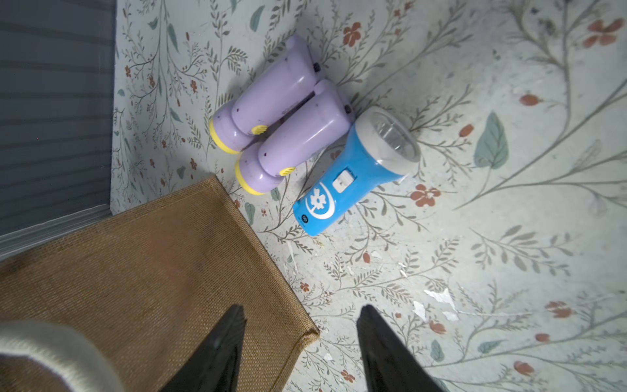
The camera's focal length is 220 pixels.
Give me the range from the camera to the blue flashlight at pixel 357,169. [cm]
I'd say 15.2 centimeters.
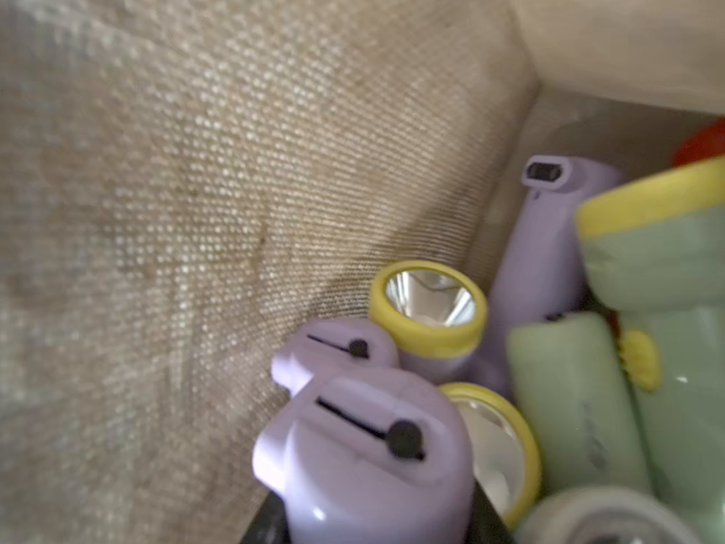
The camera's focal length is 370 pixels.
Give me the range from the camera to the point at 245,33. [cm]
I'd say 6.4 centimeters.
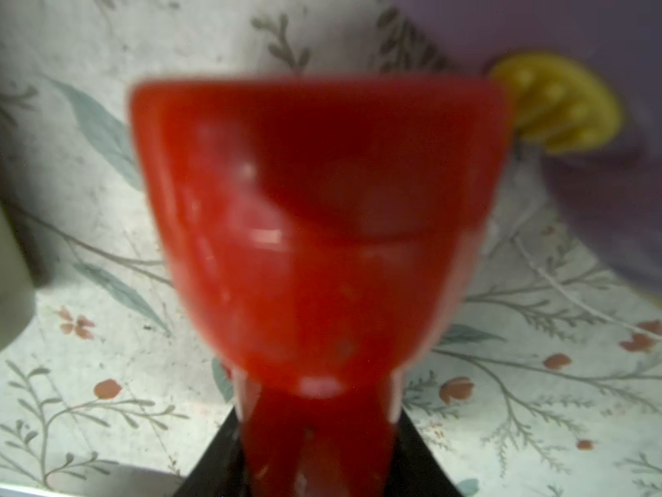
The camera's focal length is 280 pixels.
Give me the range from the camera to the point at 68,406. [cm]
I'd say 9.5 centimeters.
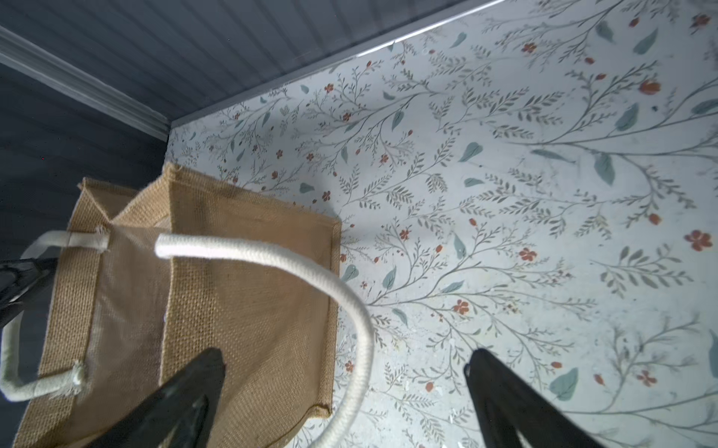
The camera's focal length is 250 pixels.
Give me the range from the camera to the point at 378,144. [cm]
I'd say 39.3 centimeters.
